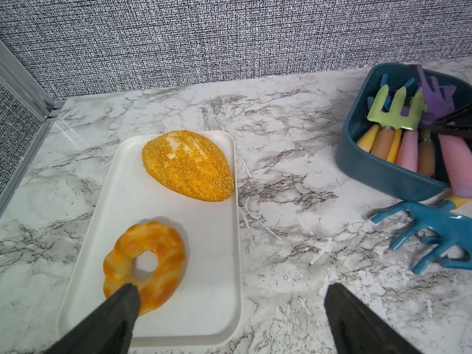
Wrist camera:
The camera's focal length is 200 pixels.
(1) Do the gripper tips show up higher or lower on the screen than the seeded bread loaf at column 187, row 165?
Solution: Lower
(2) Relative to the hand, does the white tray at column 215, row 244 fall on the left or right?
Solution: left
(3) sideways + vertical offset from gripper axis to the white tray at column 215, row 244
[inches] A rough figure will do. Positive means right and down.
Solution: (-1, 4)
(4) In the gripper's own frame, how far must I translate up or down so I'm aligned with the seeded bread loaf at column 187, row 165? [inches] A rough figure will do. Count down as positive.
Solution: 1
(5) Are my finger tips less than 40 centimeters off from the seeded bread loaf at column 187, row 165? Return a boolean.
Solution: True
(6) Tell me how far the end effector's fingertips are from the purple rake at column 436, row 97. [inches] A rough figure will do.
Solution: 17
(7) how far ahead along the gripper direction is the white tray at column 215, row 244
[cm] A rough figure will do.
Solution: 14
